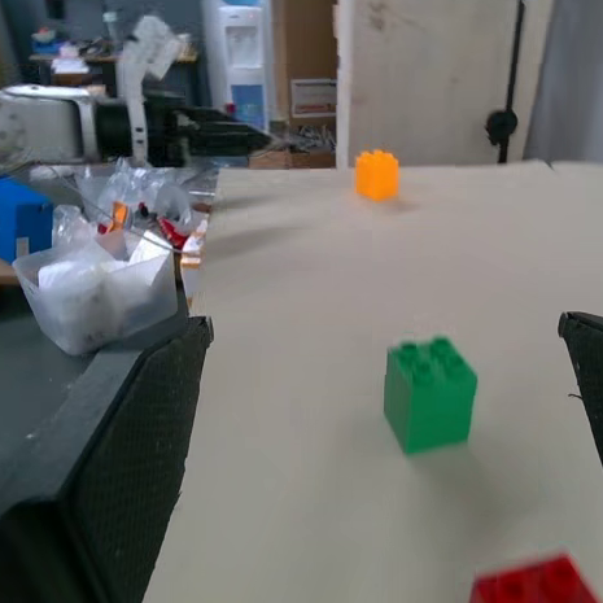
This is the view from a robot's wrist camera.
**Question:** Would the green cube at (431, 393) go between two walls 3 centimetres apart? (Y/N)
**Answer:** N

**Question:** What's the distance between the red cube at (534, 582) and the green cube at (431, 393)? (in centimetres)
**Answer:** ~9.2 centimetres

**Question:** Which has the lower depth value, the red cube at (534, 582) or the green cube at (431, 393)?
**Answer:** the red cube

